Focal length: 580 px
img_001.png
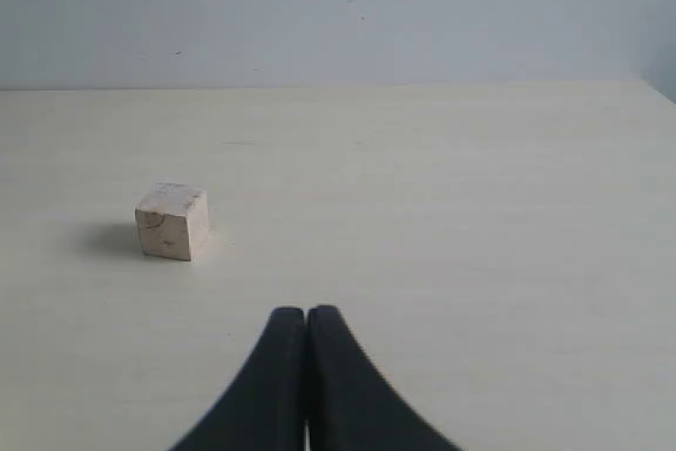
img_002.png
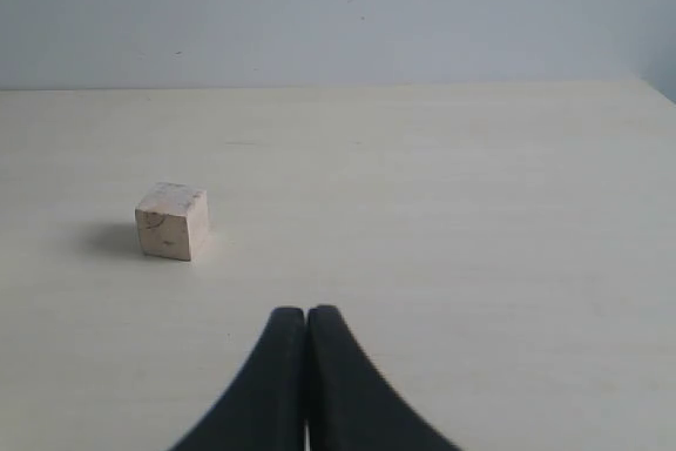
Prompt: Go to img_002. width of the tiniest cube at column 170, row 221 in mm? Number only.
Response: 54

